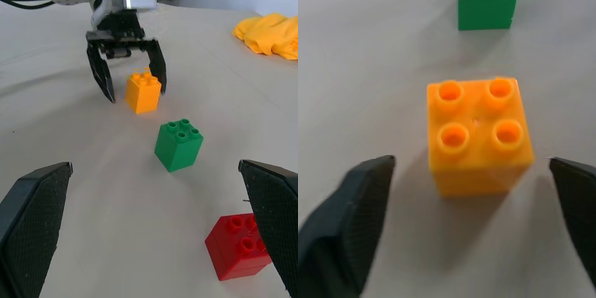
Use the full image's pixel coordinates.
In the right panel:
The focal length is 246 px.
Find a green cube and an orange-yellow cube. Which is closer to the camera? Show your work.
Green cube: at (485, 14), depth ≈ 13.9 cm
Orange-yellow cube: at (477, 137), depth ≈ 8.3 cm
Comparison: 8.3 < 13.9
Answer: orange-yellow cube
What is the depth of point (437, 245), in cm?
9.9
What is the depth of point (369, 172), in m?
0.08
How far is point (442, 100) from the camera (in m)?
0.08
